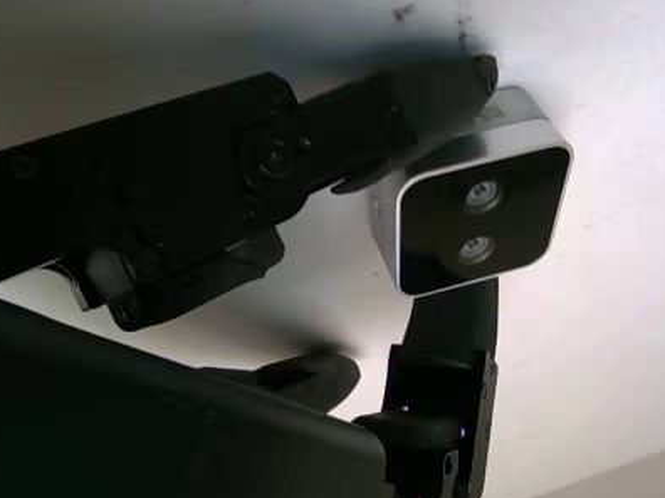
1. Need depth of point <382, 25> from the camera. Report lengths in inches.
That's 4.9 inches.
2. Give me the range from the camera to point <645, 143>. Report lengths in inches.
That's 6.9 inches.
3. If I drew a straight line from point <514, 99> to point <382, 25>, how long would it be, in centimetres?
approx 3.6 centimetres
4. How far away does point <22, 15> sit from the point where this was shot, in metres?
That's 0.104 metres.
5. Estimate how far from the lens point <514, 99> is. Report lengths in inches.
Approximately 5.6 inches.
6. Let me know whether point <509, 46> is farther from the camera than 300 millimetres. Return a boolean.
false
